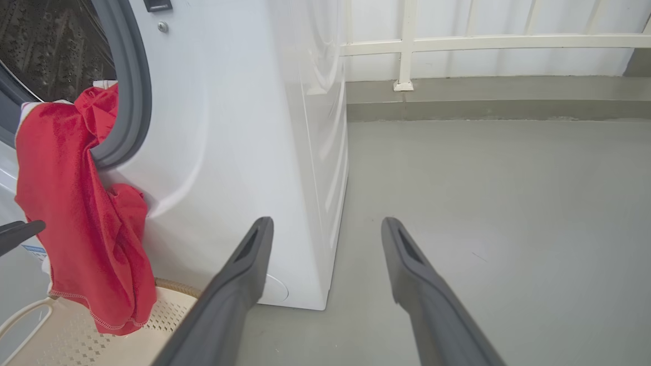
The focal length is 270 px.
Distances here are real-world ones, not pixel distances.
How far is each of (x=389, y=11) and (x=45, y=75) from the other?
0.98m

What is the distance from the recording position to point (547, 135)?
85.7 centimetres

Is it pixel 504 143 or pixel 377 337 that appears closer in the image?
pixel 377 337

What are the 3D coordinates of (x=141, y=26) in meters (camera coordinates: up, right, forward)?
(0.131, -0.155, 0.228)

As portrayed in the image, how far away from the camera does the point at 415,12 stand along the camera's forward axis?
94.3 cm

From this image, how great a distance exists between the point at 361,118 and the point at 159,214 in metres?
0.83

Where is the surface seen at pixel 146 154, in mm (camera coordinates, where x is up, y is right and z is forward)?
(33, -207, 309)

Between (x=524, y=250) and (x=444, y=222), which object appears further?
(x=444, y=222)

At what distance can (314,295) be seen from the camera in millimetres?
407

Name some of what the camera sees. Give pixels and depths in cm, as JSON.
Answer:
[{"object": "grey rubber gasket", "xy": [130, 93], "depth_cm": 26.2}]

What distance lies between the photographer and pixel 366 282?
0.50 metres

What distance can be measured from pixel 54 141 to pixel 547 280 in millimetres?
763

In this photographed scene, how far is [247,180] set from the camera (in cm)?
28.5

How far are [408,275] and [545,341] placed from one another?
1.611ft

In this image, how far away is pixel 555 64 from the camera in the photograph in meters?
1.05

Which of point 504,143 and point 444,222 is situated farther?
point 504,143

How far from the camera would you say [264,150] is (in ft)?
0.85

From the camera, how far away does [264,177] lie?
28.0 centimetres
